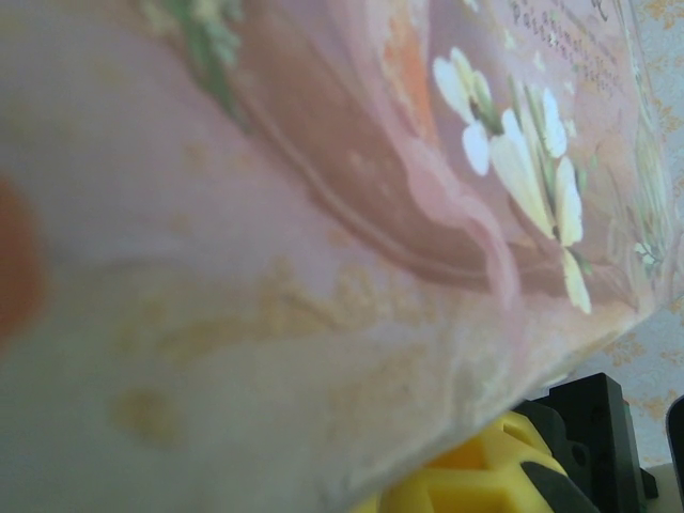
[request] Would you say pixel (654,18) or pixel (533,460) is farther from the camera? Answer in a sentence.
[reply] The more distant is pixel (654,18).
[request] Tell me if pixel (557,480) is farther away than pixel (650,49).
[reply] No
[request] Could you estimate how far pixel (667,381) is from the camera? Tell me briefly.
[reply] Maybe 520 millimeters.
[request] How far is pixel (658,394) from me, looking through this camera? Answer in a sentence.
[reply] That's 526 millimeters.
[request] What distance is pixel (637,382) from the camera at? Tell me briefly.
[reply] 542 millimeters, roughly.
